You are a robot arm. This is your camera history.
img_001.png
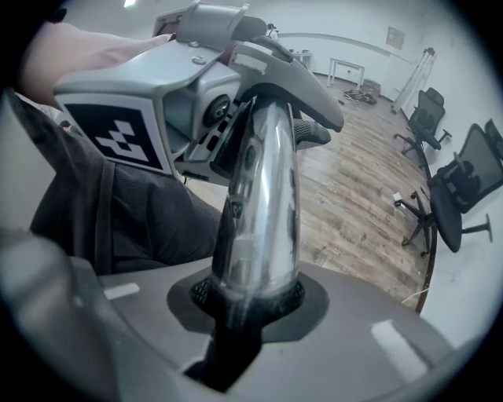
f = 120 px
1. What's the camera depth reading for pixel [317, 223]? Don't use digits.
Seventy-nine centimetres
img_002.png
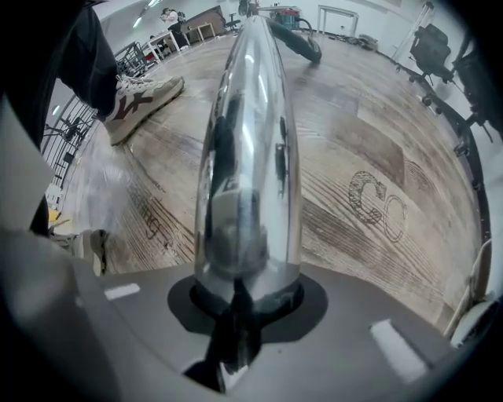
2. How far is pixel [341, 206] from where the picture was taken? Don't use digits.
Eleven centimetres
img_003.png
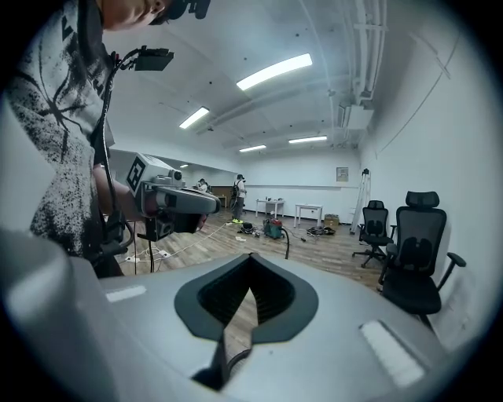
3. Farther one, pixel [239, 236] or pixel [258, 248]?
Pixel [239, 236]
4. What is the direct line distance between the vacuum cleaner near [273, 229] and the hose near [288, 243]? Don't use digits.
Forty-eight centimetres
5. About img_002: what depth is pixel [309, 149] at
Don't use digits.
Fourteen centimetres
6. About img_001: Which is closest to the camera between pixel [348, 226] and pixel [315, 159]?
Pixel [348, 226]
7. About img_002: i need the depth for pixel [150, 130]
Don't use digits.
Twenty-one centimetres
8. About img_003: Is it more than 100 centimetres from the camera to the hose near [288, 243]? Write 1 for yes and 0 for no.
1
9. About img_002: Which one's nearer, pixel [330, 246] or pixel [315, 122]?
Pixel [330, 246]
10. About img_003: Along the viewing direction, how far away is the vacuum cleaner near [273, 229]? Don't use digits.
Two hundred seventy centimetres
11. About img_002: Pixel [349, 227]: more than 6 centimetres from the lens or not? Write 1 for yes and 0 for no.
1
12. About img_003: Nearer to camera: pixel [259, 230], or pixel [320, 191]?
Pixel [259, 230]
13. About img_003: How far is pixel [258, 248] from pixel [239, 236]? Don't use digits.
Seventy centimetres
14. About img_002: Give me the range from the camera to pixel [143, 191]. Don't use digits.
Fifteen centimetres
